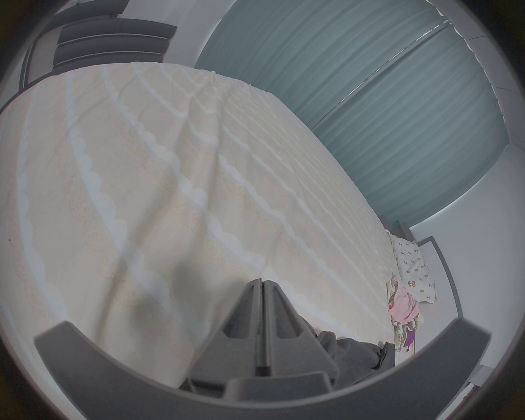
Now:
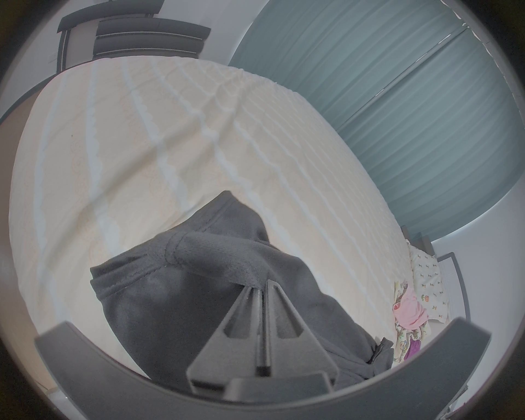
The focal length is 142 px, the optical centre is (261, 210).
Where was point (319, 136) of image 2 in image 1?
[302, 145]
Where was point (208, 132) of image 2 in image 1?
[189, 188]
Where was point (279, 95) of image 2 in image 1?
[255, 100]
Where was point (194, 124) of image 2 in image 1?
[167, 179]
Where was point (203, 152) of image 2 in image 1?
[192, 230]
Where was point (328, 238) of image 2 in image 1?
[335, 276]
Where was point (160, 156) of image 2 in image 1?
[133, 258]
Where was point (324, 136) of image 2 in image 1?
[306, 144]
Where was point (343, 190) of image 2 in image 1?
[335, 208]
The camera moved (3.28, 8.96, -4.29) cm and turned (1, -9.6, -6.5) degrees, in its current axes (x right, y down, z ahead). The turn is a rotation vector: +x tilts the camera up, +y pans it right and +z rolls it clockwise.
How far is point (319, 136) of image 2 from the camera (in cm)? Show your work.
Same point in image 1: (302, 145)
Lens distortion: too large to triangulate
Estimated depth ≈ 53.9 cm
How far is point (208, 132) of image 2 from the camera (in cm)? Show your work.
Same point in image 1: (189, 188)
Lens distortion: too large to triangulate
Estimated depth ≈ 18.9 cm
